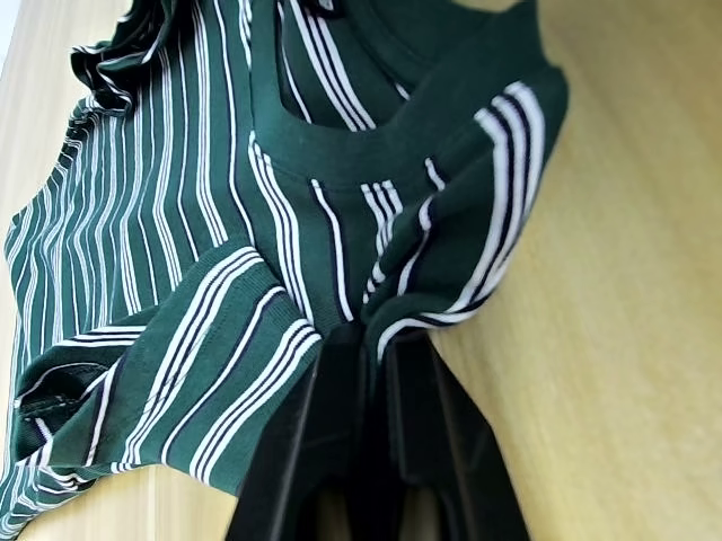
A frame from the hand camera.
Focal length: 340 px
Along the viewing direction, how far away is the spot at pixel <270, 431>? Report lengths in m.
Around 0.062 metres.
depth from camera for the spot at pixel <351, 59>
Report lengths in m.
About 0.104 metres from the camera.
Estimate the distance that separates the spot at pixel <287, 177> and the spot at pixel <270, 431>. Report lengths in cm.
The distance is about 8.1 centimetres.
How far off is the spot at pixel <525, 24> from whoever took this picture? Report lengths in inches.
It's about 3.3 inches away.
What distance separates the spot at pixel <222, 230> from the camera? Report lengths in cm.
13.0 centimetres from the camera.
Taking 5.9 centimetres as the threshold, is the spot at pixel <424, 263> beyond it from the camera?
yes
